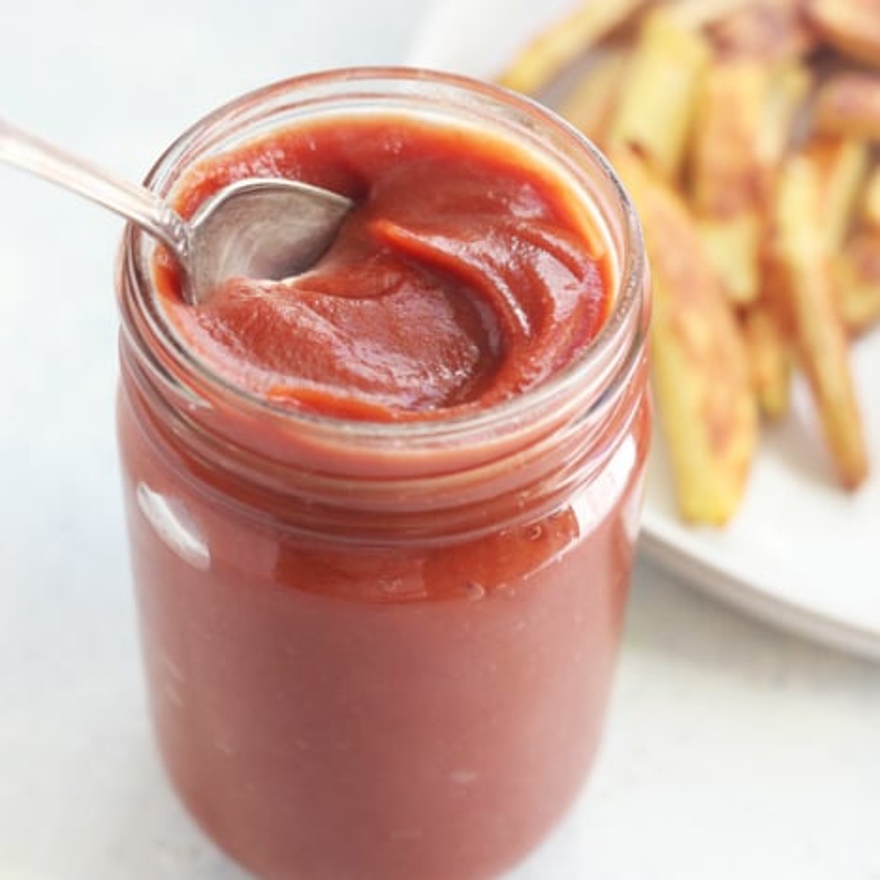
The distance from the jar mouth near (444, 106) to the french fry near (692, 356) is 8.3 cm.
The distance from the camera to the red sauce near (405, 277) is 34.0 cm.
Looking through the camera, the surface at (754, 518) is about 44.4 cm away.
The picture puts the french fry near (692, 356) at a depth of 42.6 cm.
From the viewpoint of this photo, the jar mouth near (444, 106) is 36.2 cm away.
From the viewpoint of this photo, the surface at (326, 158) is 35.9 cm away.
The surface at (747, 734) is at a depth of 43.1 cm.
